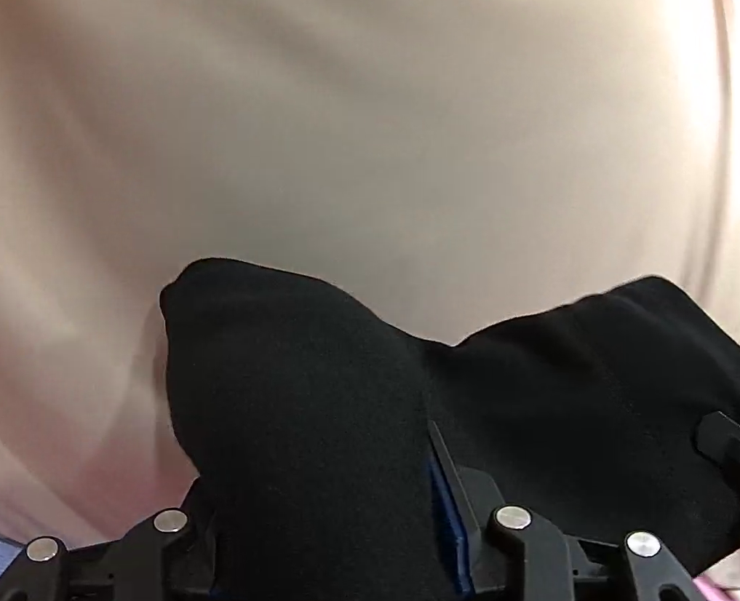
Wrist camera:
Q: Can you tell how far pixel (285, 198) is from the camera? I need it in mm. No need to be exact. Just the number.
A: 285
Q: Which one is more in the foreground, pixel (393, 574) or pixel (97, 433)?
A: pixel (393, 574)
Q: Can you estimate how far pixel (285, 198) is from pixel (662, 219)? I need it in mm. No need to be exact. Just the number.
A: 374
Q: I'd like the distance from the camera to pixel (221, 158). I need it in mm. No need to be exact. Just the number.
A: 264
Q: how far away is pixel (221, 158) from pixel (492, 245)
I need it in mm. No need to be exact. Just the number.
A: 208
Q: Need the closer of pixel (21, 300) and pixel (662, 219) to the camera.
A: pixel (21, 300)
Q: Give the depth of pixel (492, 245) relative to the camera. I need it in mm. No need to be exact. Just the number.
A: 339
